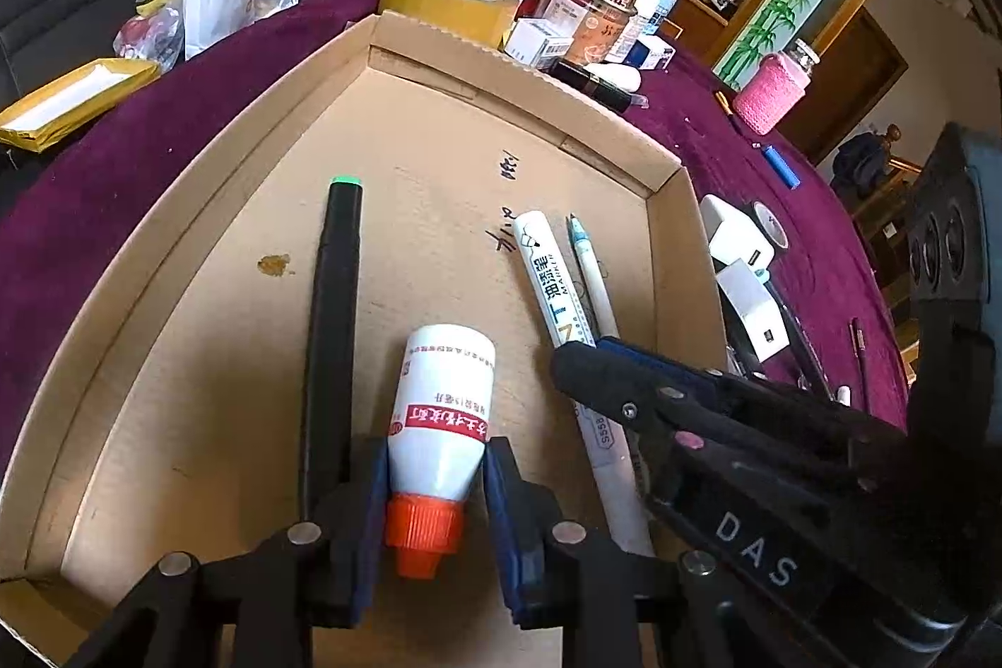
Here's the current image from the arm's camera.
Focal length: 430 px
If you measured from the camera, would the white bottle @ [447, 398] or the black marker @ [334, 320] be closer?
Closer: the white bottle

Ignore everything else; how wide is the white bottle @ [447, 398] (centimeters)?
About 2.5 cm, judging by the image.

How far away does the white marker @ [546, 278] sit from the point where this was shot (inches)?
I'd say 6.4 in.

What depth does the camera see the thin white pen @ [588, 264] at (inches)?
Roughly 7.5 in from the viewpoint.

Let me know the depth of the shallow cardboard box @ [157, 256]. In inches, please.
It's roughly 4.5 in from the lens.

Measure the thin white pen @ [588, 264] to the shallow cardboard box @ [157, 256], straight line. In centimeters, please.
About 17.4 cm, straight-line.

